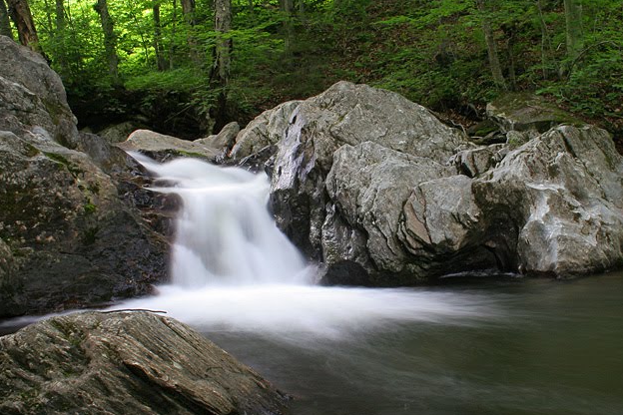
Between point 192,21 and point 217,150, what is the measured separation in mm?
5774

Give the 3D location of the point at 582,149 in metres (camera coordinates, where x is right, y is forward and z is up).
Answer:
(4.25, 9.54, 0.92)

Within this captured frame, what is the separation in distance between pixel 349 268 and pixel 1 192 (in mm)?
4393

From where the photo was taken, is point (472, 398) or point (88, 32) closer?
point (472, 398)

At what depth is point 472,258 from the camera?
8838 mm

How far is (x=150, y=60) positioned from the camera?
22453 mm

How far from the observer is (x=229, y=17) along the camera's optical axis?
1510 cm

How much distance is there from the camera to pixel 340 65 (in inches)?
702

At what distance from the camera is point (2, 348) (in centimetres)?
368

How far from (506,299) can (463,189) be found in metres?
1.78

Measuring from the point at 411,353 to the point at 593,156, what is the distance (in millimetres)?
5746

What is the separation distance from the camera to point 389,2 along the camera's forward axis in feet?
68.0

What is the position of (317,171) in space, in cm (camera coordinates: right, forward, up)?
(11, 960, 55)

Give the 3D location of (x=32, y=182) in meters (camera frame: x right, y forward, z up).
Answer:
(-3.30, 7.84, 0.29)

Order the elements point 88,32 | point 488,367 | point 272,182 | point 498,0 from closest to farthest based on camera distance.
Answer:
point 488,367, point 272,182, point 498,0, point 88,32

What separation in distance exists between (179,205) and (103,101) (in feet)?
25.7

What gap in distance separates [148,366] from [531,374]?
289cm

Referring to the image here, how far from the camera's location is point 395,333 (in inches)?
244

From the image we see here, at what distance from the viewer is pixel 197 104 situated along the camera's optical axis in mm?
15967

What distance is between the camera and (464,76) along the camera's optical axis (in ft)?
44.9

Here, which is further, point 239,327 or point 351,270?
point 351,270

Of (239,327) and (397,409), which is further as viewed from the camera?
(239,327)

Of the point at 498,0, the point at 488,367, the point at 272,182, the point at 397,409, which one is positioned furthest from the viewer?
the point at 498,0
